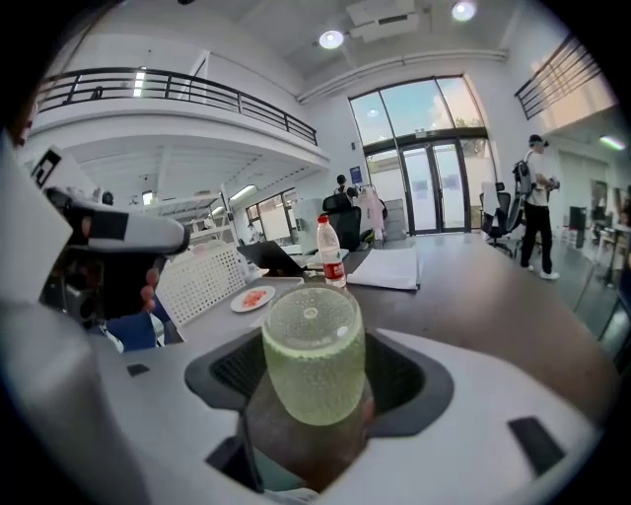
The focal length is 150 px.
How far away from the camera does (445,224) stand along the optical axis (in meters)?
3.062

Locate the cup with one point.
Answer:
(311, 353)

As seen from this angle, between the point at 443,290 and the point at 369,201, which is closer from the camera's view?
the point at 443,290

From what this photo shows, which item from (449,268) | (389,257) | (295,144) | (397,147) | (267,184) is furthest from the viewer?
(267,184)

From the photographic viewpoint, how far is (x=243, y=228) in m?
5.957

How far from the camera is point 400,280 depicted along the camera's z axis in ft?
1.258

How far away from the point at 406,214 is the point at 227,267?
13.578 ft

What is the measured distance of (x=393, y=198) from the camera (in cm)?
350.8

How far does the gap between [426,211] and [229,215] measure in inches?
167.15

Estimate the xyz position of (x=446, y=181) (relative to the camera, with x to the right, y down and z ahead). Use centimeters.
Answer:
(315.8, -180.0, 274.3)

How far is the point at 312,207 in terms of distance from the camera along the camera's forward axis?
3904 mm

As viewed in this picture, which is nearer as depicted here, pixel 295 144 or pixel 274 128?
pixel 274 128

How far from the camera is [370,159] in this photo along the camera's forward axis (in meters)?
3.448

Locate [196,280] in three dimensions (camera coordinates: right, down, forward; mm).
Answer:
(-397, 83, 408)

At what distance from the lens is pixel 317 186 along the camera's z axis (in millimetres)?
4126

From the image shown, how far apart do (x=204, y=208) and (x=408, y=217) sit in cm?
439.5

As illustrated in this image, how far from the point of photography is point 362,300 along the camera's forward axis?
370 millimetres

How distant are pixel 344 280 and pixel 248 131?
2.641m
